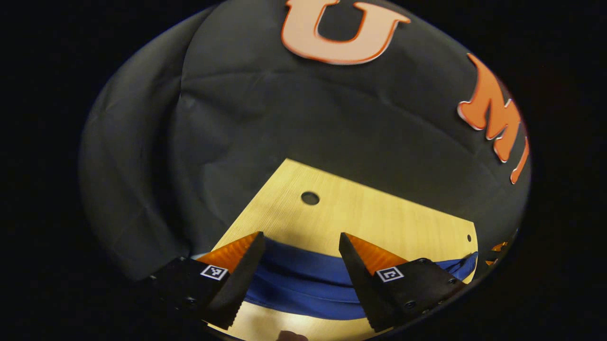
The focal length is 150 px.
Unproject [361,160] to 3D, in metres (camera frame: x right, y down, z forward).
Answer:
(0.161, -0.042, 0.400)

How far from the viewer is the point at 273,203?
36.9cm

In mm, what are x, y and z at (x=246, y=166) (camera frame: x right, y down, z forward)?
(-203, -30, 511)

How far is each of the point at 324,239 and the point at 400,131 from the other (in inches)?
13.18

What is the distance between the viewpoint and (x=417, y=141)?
0.954 ft

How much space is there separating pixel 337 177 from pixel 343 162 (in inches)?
3.38

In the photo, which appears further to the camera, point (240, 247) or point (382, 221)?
point (382, 221)

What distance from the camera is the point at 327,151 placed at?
40.9cm

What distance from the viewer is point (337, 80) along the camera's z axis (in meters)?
0.252

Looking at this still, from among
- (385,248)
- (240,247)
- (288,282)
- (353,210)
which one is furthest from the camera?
(353,210)

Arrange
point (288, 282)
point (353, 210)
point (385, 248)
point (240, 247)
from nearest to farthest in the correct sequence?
point (240, 247), point (288, 282), point (385, 248), point (353, 210)

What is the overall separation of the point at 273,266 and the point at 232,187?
17.71 inches

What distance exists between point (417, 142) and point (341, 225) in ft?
1.000

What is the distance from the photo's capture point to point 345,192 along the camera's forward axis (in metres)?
0.448

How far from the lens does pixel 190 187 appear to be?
48.9 cm

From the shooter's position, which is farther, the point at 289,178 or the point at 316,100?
the point at 289,178

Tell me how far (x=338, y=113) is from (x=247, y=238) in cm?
32.2

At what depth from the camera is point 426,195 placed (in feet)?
1.323

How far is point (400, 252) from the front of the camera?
11.33 inches

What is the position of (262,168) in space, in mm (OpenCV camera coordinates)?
(-145, -22, 514)

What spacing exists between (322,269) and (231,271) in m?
0.242

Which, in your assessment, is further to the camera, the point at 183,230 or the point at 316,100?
the point at 183,230

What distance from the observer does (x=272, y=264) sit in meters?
0.242
